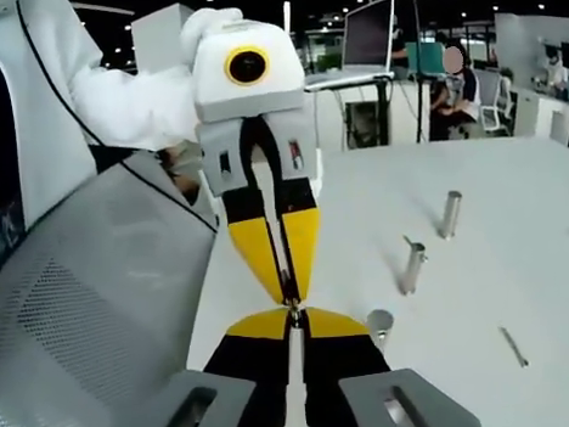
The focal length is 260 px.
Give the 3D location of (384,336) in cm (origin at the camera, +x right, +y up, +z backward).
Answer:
(6.9, -8.6, -15.4)

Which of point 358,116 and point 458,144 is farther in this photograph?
point 358,116

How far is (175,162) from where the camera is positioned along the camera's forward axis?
1175mm

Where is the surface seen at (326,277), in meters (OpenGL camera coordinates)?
(0.047, -0.074, -0.285)

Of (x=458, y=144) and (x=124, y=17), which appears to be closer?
(x=458, y=144)

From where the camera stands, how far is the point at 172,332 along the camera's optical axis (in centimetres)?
25.0

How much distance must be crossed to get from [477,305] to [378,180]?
30.3cm

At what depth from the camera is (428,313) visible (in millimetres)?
217

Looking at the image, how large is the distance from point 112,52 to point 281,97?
572.2 cm

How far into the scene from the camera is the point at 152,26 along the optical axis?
3.387 metres

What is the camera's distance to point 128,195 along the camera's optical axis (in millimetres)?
273

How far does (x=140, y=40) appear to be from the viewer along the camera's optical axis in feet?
11.499

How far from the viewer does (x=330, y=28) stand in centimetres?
411.0

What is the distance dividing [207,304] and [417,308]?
224 millimetres

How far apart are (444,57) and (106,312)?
6.857ft

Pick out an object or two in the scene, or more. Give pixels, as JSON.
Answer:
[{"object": "apparent cotter pin", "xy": [297, 314]}]

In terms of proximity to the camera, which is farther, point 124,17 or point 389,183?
point 124,17

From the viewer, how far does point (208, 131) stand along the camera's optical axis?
0.168 metres
